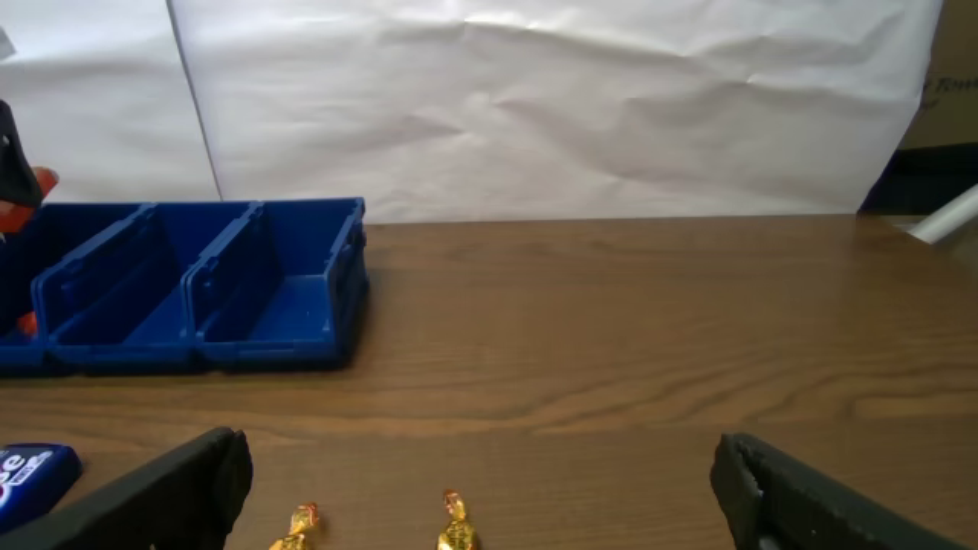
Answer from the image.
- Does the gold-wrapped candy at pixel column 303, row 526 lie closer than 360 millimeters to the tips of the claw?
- Yes
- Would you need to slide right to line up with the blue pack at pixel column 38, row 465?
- No
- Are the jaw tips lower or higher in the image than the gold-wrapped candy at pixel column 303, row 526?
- Higher
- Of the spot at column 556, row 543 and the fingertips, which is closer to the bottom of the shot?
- The spot at column 556, row 543
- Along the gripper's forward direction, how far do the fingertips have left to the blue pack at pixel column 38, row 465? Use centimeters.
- 11.5 centimeters
